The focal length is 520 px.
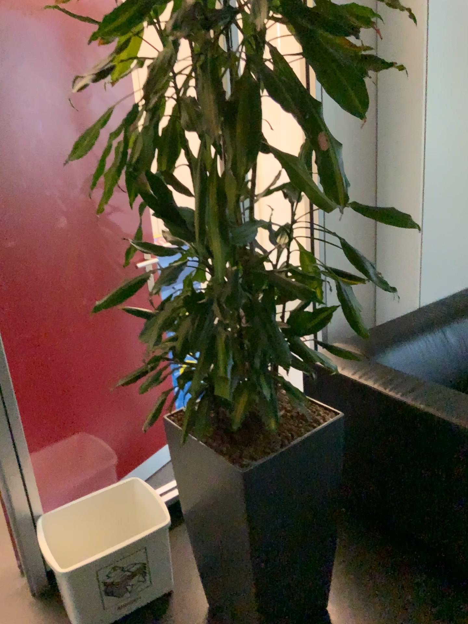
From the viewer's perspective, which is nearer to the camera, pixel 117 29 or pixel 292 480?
pixel 117 29

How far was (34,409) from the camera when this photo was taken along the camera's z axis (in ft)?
6.42

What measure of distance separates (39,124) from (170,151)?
0.83m

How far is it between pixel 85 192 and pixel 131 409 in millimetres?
998

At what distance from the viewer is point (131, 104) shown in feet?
4.02

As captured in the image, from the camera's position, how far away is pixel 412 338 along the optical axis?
2.31m

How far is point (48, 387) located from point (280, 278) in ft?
3.81

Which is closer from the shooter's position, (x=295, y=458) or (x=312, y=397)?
(x=295, y=458)

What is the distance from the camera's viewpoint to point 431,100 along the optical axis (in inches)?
93.6

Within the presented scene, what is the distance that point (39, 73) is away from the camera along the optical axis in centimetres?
182

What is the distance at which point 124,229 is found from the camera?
2.27 m

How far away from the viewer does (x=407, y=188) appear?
8.14ft

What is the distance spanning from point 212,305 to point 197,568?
1.07m

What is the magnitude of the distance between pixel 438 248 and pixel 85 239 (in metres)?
1.67

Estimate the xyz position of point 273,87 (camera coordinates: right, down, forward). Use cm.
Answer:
(8, -42, 102)

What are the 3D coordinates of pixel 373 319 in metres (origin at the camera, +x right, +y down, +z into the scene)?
(0.71, 0.07, 2.63)

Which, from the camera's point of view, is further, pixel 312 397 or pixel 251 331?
pixel 312 397

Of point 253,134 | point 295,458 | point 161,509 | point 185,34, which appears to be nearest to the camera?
point 253,134

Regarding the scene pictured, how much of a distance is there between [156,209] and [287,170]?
34 centimetres

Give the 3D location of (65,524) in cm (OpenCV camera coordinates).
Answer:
(-62, 81, 192)

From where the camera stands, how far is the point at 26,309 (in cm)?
187

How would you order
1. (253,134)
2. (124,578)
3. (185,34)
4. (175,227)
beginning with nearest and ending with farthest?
(253,134)
(185,34)
(175,227)
(124,578)

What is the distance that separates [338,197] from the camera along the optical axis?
38.9 inches
